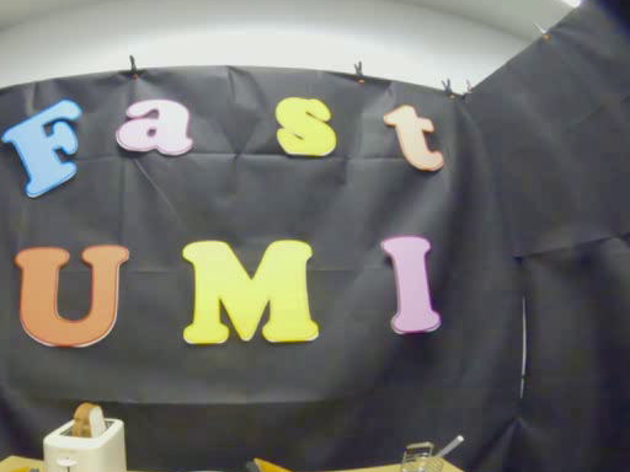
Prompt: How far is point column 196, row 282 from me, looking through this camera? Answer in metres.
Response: 0.779 metres.

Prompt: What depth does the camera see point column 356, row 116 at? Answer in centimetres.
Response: 90.4 centimetres.

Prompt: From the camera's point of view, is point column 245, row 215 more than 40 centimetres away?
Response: Yes.

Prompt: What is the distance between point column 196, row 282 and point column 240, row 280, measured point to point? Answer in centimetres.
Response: 9.0 centimetres.

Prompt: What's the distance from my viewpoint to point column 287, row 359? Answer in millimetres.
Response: 808 millimetres.

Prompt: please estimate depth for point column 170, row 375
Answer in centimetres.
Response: 74.9 centimetres.

